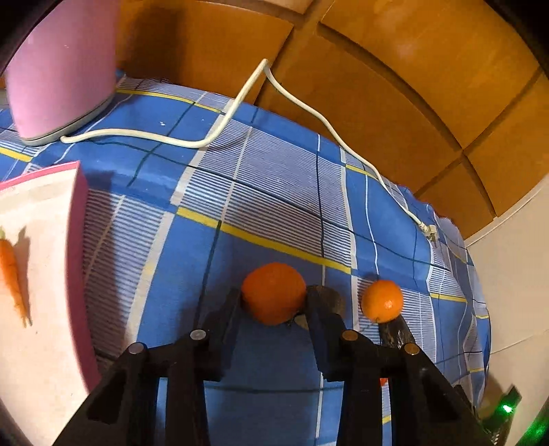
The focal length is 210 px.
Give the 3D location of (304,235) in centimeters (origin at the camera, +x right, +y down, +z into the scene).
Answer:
(2.9, -0.3, 18.7)

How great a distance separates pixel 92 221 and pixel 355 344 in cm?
16.9

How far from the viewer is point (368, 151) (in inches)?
12.97

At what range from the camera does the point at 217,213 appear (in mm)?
155

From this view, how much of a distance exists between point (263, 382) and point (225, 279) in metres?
0.07

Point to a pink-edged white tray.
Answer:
[51, 274]

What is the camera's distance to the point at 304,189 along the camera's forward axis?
0.22 m

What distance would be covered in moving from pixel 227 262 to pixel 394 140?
35.0 cm

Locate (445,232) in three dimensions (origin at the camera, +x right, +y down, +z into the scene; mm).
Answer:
(453, -18, 415)

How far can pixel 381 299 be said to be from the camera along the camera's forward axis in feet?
0.52

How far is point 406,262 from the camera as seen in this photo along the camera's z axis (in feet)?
0.82

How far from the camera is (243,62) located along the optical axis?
0.22 meters

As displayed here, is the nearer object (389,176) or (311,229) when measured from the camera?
(311,229)

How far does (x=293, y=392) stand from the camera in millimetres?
117

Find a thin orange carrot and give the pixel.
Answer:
(14, 274)

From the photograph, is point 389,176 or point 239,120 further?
point 389,176

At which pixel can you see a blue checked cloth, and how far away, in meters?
(275, 206), 0.185 meters

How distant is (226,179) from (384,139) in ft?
0.97

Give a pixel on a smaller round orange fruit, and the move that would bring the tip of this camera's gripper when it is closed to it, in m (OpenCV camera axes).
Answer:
(382, 301), offset (0.093, 0.018, 0.026)

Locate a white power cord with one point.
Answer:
[325,120]

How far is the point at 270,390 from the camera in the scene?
0.11 m

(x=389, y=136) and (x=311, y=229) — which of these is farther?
(x=389, y=136)
